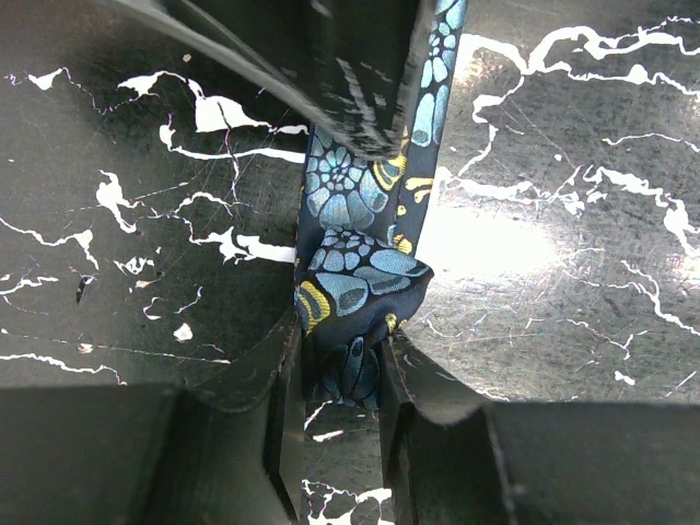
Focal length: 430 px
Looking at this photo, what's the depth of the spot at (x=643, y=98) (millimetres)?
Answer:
About 158 millimetres.
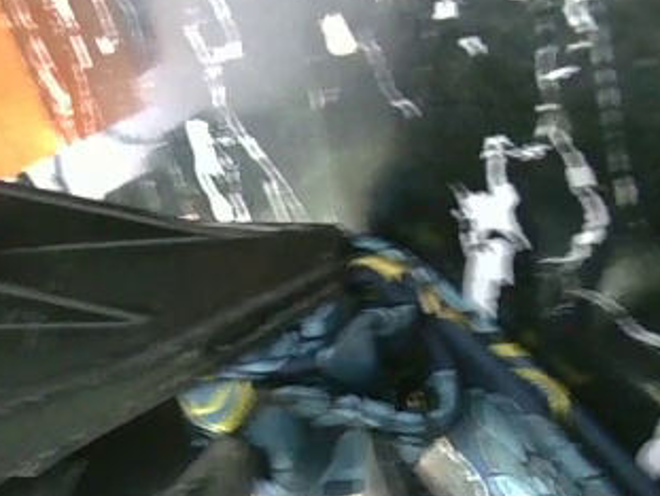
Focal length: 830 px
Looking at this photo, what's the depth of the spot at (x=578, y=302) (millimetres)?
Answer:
About 108 millimetres.
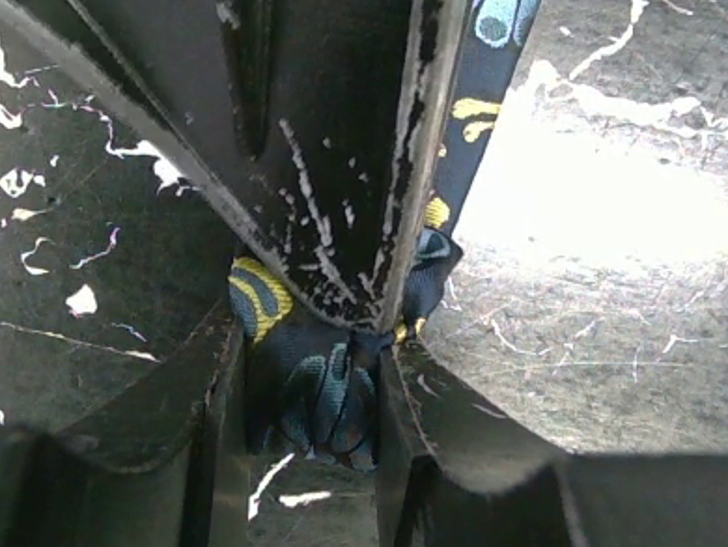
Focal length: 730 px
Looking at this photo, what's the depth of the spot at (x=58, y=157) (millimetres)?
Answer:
About 154 millimetres.
